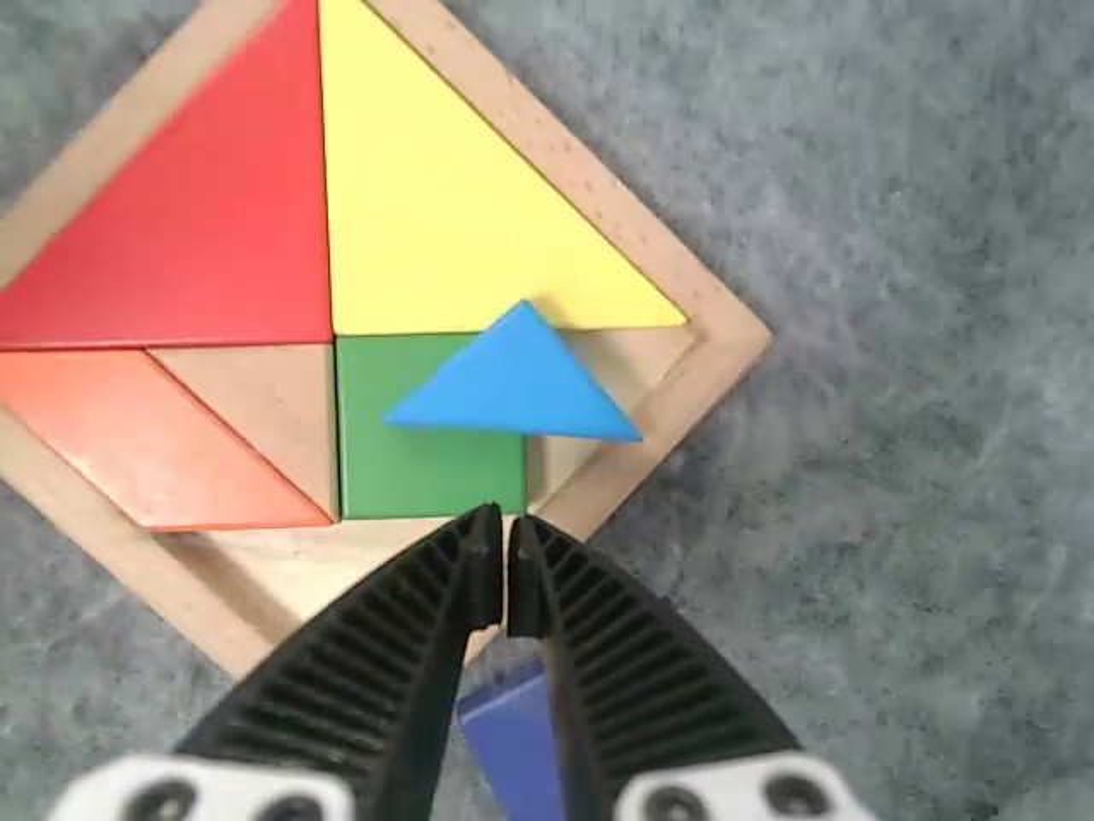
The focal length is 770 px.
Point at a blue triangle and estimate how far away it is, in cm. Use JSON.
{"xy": [511, 383], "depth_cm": 14.2}
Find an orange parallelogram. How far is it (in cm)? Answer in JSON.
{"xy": [137, 437], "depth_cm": 15.0}
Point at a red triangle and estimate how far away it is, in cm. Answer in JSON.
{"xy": [188, 224], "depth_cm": 14.8}
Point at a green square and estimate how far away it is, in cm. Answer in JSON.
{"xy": [428, 460], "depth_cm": 15.1}
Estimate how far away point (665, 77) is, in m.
0.161
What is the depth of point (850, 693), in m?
0.169
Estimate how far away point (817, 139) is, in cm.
16.3
